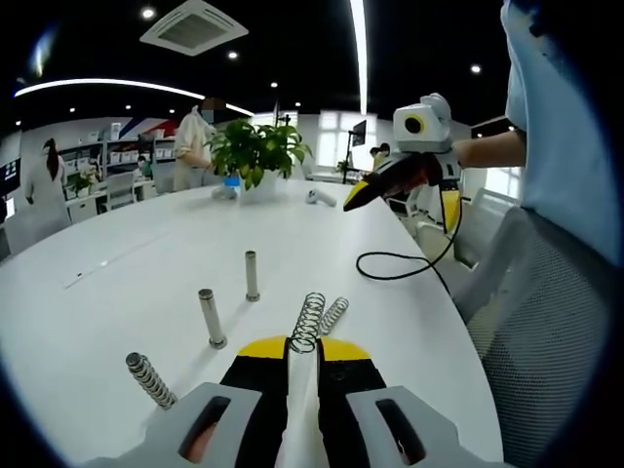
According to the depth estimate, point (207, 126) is 124 cm from the camera.
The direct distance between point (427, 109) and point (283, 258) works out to 31 cm.
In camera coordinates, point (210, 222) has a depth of 50 cm.
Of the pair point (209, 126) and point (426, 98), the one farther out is point (209, 126).
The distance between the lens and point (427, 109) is 18 cm.
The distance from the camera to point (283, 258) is 33 cm.
